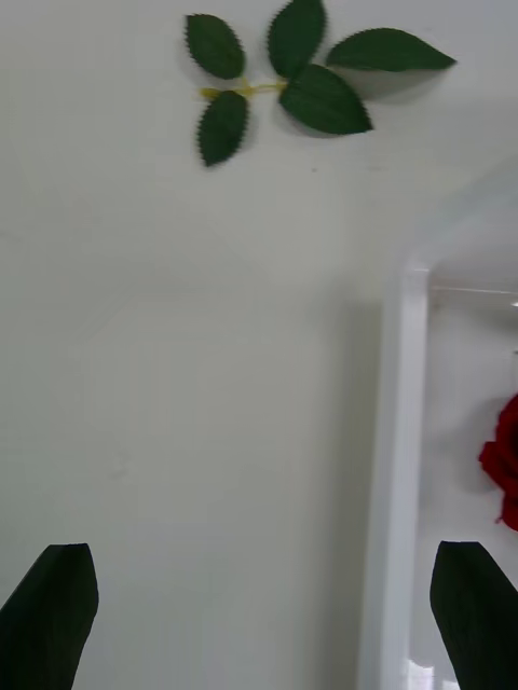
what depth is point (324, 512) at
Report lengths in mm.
225 millimeters
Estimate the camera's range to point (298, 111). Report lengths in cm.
24.5 centimeters
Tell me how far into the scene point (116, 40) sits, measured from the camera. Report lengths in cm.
26.1 centimeters
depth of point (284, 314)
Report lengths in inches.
9.3 inches
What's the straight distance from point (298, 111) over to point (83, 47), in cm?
14.3 centimeters
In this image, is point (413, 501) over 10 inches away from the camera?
nope
